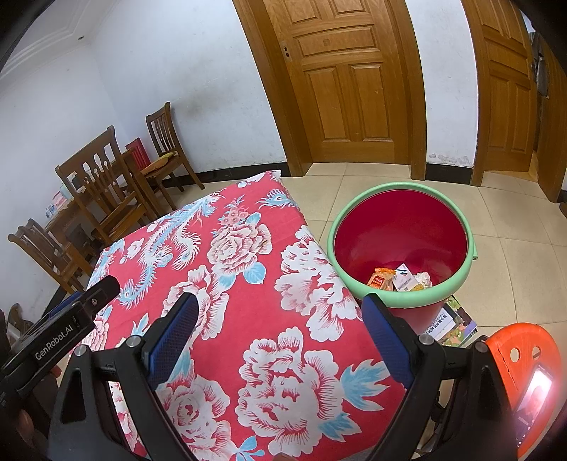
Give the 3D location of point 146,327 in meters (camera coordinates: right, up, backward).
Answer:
(-0.209, -0.141, -0.267)

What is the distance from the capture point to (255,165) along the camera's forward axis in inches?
67.22

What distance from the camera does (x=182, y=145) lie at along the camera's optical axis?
1816mm

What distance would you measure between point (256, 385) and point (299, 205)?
4.041ft

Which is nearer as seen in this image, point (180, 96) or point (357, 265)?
point (357, 265)

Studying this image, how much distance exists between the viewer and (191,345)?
9.09 inches

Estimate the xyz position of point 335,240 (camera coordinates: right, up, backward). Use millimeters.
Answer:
(89, -9, -356)

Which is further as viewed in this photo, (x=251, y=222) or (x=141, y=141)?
(x=141, y=141)

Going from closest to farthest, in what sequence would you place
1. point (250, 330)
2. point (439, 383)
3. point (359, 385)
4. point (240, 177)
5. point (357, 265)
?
point (439, 383), point (359, 385), point (250, 330), point (357, 265), point (240, 177)

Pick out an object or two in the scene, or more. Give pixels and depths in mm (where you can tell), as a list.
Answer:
- green-rimmed bucket (400, 301): 220 mm
- floor tiles (513, 255)
- orange stool (524, 358)

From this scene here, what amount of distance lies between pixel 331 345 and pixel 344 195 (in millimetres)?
1207

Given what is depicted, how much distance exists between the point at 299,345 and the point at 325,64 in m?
1.555

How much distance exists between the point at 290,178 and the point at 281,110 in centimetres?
52.9

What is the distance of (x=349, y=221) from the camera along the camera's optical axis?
39.1 cm

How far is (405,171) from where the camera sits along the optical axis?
1305 millimetres

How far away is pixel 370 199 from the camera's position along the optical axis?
390 mm

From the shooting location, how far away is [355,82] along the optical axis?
1.112 m

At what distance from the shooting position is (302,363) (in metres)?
0.188
